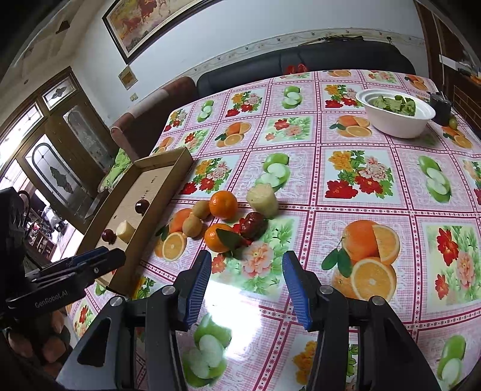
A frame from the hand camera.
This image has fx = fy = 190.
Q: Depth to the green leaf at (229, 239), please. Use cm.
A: 18.9 cm
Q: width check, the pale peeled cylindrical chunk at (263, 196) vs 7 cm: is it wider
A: no
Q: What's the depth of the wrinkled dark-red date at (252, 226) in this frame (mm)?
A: 201 mm
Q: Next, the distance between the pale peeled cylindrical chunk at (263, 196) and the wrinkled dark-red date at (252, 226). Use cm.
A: 3.4 cm
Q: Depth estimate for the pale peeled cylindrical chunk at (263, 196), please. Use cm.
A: 20.2 cm
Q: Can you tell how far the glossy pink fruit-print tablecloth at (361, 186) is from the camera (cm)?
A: 19.5 cm
